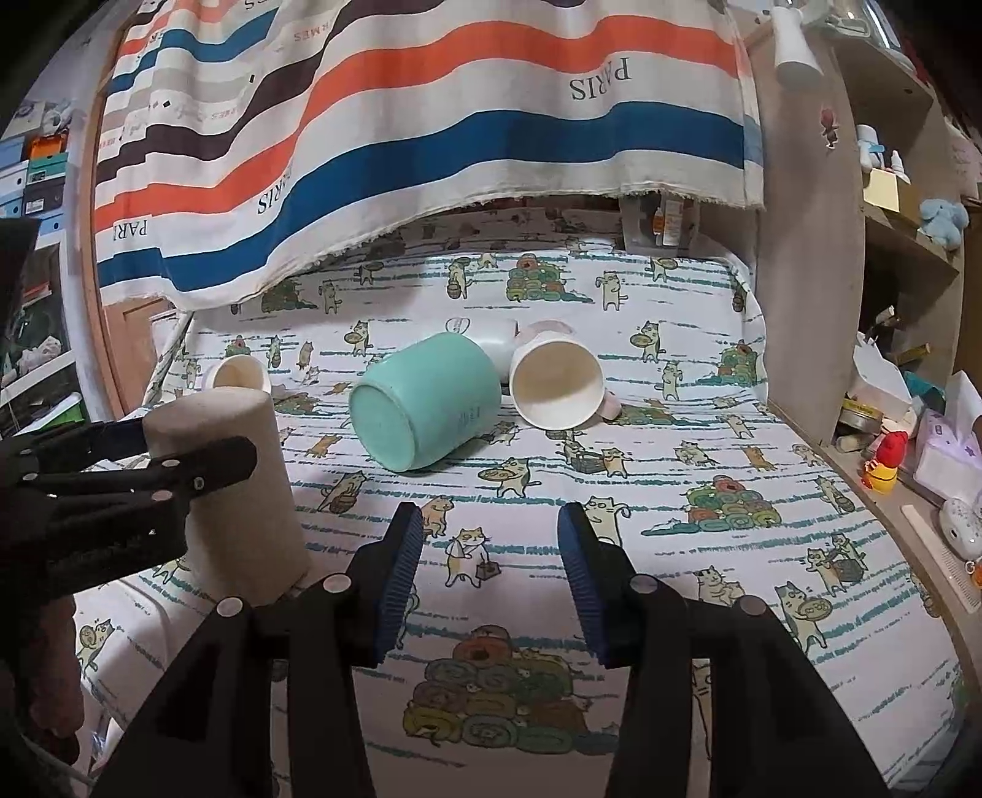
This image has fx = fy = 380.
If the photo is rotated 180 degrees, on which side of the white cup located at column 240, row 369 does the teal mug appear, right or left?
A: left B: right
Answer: A
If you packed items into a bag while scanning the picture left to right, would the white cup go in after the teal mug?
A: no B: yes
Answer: A
